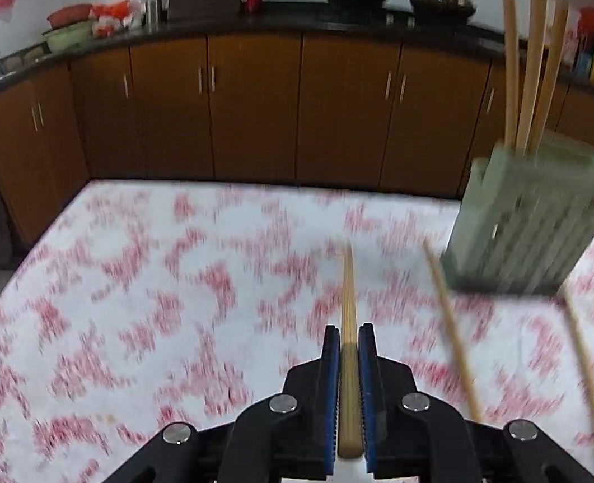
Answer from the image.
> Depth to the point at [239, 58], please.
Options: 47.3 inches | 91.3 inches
47.3 inches
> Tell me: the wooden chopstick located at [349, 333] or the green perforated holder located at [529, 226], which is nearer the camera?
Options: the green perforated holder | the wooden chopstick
the wooden chopstick
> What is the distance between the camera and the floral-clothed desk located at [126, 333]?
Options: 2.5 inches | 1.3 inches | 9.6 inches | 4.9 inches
9.6 inches
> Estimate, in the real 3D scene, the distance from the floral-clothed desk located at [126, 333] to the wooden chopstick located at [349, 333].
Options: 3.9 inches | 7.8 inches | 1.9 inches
7.8 inches
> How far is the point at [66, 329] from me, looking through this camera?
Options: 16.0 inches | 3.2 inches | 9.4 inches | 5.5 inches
9.4 inches
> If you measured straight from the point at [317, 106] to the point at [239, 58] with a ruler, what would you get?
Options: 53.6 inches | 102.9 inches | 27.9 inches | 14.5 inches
14.5 inches
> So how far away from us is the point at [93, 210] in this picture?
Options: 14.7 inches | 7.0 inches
14.7 inches
